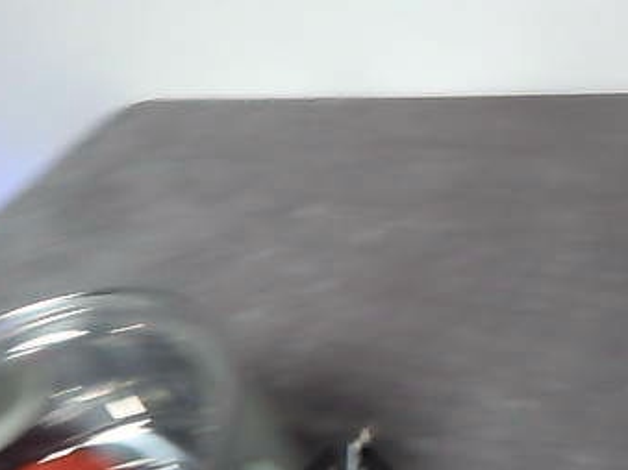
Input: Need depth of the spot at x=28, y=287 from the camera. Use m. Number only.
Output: 0.831
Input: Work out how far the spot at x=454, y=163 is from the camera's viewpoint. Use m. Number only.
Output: 0.756
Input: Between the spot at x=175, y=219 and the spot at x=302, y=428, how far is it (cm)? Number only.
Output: 35.2
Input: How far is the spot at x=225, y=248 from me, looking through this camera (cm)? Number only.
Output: 76.8
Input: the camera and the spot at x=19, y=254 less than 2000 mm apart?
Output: Yes.
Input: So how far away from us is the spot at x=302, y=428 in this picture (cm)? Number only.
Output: 55.3
